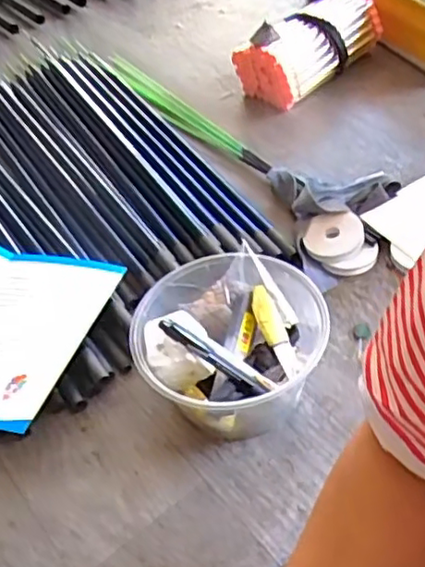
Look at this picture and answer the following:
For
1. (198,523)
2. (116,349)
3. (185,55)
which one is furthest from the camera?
(185,55)

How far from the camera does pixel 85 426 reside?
0.599 meters

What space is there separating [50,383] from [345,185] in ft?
1.366

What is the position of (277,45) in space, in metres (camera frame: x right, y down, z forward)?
(0.093, -0.334, 0.910)

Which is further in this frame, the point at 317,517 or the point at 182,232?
the point at 182,232

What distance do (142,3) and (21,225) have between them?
0.727 meters

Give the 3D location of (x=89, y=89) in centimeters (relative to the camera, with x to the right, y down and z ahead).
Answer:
(-18.7, -29.7, 100.8)

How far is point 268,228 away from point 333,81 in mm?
339

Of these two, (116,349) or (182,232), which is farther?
(182,232)

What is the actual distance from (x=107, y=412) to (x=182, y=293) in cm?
13.2

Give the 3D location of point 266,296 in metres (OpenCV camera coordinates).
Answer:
(0.050, 0.012, 0.584)

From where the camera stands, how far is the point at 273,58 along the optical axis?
0.912 metres

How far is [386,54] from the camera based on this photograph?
0.987 meters

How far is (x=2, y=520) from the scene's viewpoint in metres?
0.551

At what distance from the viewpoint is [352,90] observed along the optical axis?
3.130 feet

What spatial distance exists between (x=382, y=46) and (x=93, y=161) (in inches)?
19.25

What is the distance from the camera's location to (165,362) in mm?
534

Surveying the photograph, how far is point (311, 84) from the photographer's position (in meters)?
0.939

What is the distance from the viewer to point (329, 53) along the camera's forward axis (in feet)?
3.086

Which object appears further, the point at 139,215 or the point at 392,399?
the point at 139,215

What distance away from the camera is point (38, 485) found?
0.570 metres

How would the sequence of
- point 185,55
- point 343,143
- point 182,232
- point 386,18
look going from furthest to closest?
point 185,55 → point 386,18 → point 343,143 → point 182,232

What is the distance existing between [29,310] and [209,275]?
197mm
